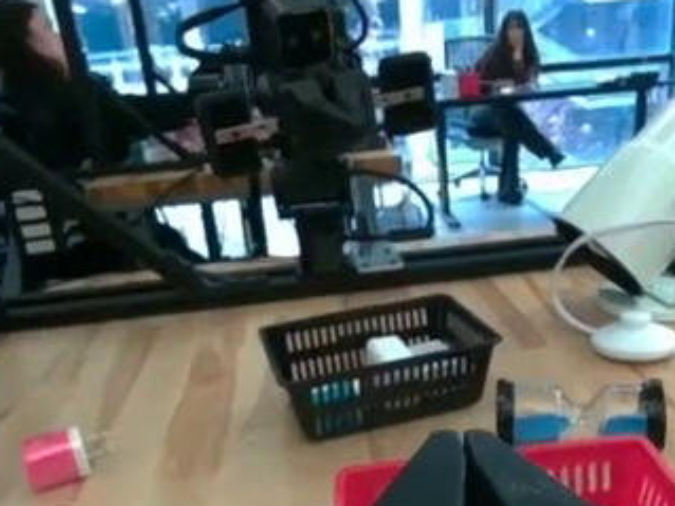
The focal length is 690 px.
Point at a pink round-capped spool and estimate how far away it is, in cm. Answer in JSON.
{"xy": [60, 452], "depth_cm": 43.4}
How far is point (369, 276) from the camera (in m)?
0.75
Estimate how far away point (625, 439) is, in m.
0.34
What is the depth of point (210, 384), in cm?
56.9
